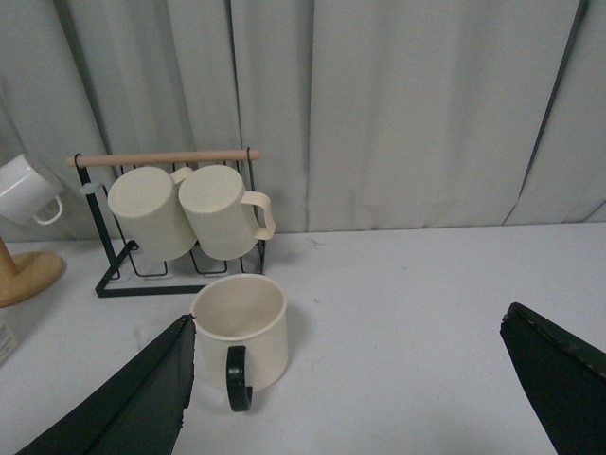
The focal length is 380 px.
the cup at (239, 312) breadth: 0.081 meters
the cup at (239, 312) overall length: 0.119 meters
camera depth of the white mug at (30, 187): 0.484 meters
